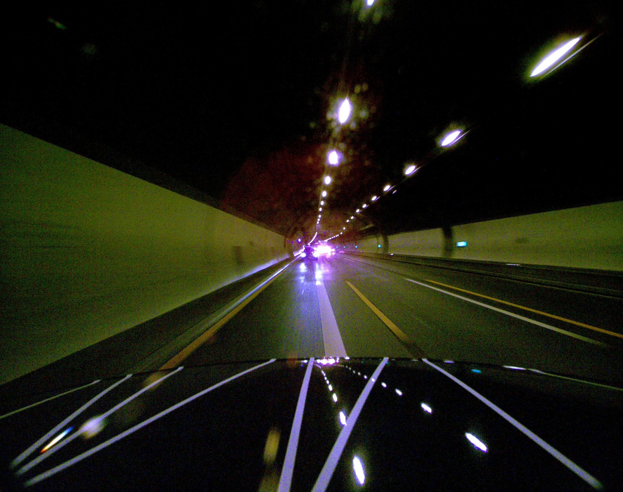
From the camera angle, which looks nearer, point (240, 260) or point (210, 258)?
point (210, 258)

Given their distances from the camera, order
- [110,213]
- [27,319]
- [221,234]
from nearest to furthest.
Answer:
[27,319], [110,213], [221,234]

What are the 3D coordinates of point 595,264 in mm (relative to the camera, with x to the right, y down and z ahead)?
(12963, 734, 10023)

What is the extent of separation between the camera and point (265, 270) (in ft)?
50.1

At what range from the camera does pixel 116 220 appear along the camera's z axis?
13.8 feet

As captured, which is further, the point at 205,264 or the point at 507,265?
the point at 507,265

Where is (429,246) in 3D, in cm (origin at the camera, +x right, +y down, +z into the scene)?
(1306, -24, 2449)

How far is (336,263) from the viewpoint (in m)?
21.5

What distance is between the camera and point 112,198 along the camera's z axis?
404 centimetres

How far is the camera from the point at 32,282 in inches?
115

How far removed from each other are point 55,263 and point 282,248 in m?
23.8

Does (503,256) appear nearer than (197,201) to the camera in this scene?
No

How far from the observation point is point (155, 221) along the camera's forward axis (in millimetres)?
5214

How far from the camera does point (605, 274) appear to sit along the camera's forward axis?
31.6 feet

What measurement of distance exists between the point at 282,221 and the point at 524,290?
1838 centimetres

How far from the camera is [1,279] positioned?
104 inches

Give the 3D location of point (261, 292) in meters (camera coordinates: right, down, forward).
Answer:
(-1.94, 1.69, 8.32)

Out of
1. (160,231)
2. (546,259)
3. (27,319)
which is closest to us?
(27,319)

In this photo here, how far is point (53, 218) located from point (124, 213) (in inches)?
47.8

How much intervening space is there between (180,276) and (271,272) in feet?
26.9

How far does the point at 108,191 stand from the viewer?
13.0 ft

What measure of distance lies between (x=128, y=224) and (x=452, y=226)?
22656 mm

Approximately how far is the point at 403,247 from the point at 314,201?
48.1 ft
